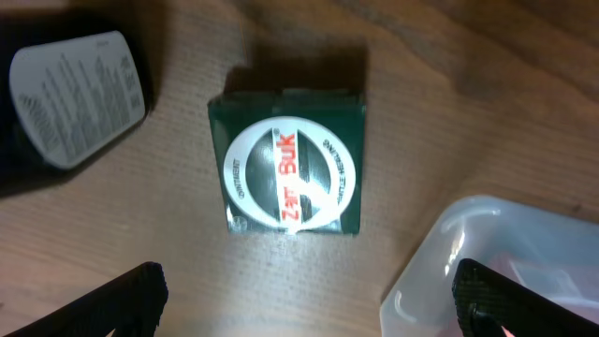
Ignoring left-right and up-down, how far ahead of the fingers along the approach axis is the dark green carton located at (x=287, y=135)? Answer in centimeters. 4.0 cm.
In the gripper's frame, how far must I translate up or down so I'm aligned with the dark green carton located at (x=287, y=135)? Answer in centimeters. Move the gripper 3.2 cm up.
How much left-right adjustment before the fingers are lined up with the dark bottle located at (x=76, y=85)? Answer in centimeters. It comes to 6.9 cm to the left.
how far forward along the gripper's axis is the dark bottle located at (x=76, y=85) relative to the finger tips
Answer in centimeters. That'd be 2.4 cm.
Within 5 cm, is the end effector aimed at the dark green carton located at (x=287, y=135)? Yes
